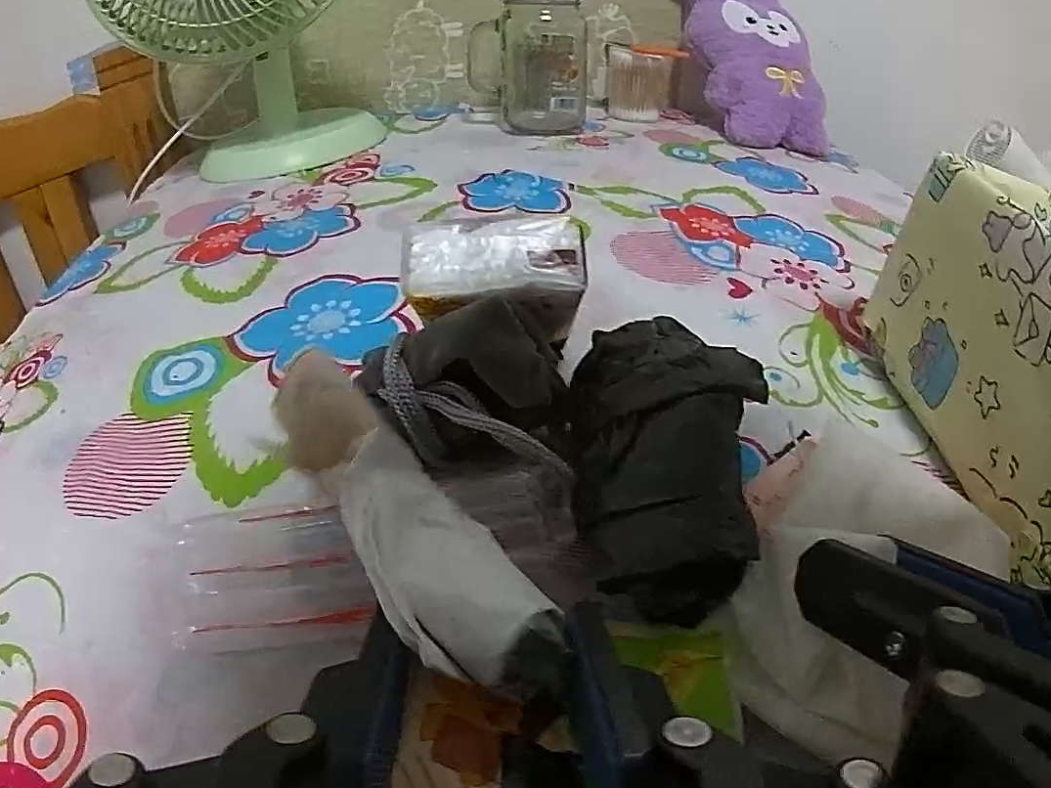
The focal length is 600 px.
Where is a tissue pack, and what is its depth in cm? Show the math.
Pixel: (496, 257)
Edges: (402, 273), (587, 278)
Span in pixels = √((587 - 402)² + (278 - 273)²) = 185 px
True span ≈ 5.0 cm
Distance = focal length × true span / span in pixels = 600 × 5.0 / 185 = 16.2 cm
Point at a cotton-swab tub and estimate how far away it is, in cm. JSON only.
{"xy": [637, 81], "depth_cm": 48.8}
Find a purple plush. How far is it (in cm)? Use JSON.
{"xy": [760, 62], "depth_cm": 43.3}
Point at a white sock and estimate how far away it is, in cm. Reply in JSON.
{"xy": [437, 550], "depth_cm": 10.5}
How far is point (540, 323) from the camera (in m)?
0.160
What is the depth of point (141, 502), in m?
0.182
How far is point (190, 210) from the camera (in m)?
0.386
